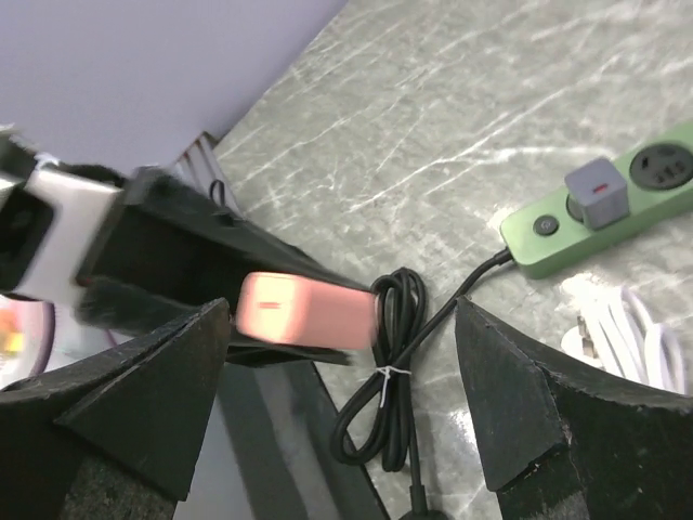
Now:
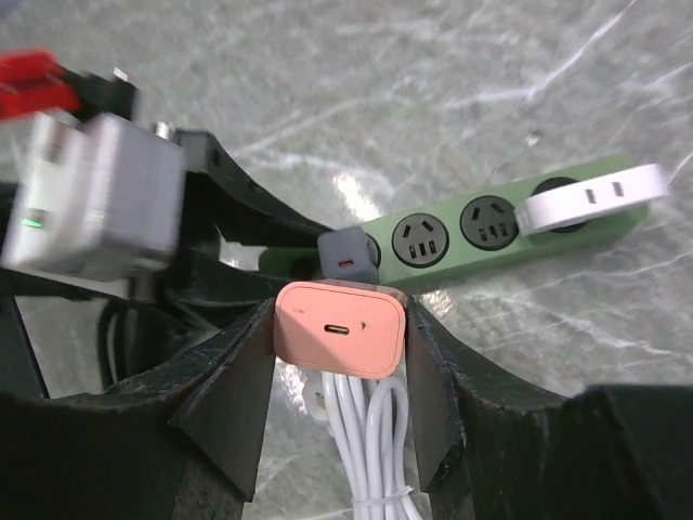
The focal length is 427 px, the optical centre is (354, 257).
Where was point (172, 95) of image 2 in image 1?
[388, 126]
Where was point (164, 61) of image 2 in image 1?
[377, 102]
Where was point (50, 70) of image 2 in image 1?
moved
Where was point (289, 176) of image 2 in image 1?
[507, 167]
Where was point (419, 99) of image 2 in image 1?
[632, 71]
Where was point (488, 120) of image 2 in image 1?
out of view
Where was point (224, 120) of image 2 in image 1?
[437, 135]
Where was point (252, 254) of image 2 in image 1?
[483, 238]
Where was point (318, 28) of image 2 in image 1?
[512, 41]
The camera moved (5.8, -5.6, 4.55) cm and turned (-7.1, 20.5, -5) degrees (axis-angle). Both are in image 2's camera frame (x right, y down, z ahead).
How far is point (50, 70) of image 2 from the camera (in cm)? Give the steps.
In image 1: it moved, so can't triangulate
Depth ≈ 11.4 cm
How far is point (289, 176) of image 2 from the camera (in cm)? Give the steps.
In image 1: (507, 167)
Lens distortion: small
Without the rotation = (507, 167) rotated by (7.1, -20.5, 5) degrees = (360, 124)
Disparity in x = 360 − 289 = 71 px
Pixels from centre = 360 − 354 = 6 px
Depth = (focal length × move right − pixels from centre × move ahead) ÷ disparity = (427 × 5.8 − 6 × 4.55) ÷ 71 = (2476.6 − 27.3) ÷ 71 = 2449.3 ÷ 71 = 34.5 cm
